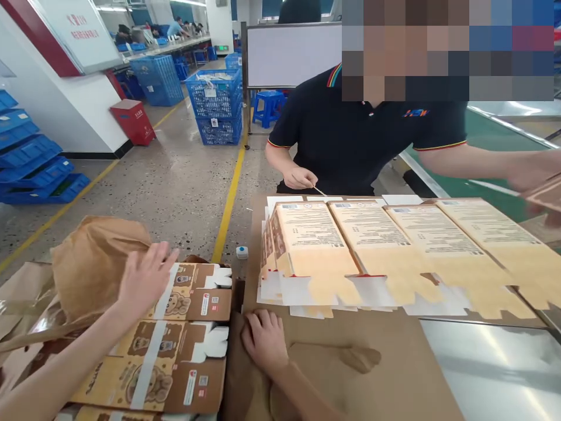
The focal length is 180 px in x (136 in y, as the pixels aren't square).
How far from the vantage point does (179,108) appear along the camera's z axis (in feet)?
8.74

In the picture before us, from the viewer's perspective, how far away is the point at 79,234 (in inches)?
11.17

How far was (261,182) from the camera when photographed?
1.73 metres

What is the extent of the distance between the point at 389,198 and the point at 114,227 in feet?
1.91

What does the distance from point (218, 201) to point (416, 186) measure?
122.5cm

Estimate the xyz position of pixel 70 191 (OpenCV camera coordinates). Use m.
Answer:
(-1.997, -0.247, 1.353)

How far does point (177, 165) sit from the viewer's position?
5.726 ft

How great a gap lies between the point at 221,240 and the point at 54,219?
5.124 ft

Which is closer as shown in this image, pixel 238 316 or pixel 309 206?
pixel 309 206

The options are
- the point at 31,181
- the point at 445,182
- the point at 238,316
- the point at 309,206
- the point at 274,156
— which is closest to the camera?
the point at 309,206

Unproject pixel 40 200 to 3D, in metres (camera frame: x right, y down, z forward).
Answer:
(-2.200, -0.124, 1.238)

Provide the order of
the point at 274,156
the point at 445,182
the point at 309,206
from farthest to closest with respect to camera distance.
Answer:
the point at 445,182, the point at 274,156, the point at 309,206

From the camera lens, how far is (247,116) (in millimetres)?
1749

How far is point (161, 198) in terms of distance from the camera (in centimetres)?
143.3

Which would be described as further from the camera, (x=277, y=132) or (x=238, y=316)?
(x=277, y=132)

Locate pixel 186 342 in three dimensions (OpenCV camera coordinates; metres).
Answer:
(-0.173, 0.323, 0.303)

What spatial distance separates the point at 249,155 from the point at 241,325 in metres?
2.02

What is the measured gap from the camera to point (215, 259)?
116.5 centimetres

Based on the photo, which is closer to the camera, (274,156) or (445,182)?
(274,156)

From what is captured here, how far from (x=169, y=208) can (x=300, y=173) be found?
4.215 feet

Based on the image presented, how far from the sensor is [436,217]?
0.29m

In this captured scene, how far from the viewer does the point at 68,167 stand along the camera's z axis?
1379 mm

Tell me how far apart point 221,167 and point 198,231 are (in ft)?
3.15
